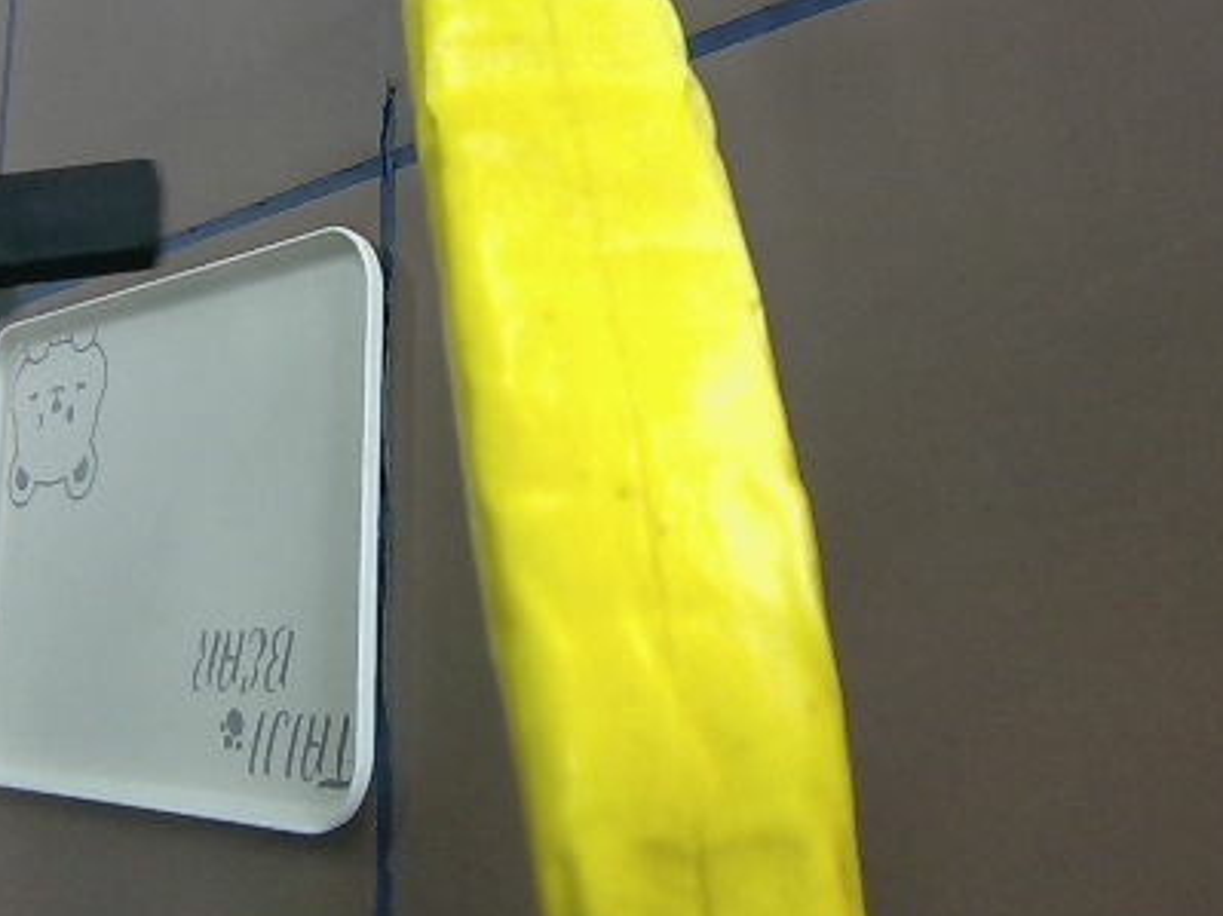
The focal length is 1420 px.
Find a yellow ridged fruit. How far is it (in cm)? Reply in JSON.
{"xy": [639, 494], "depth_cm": 12.5}
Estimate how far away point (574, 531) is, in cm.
12.4
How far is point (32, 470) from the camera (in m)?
0.84
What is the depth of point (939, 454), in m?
0.44
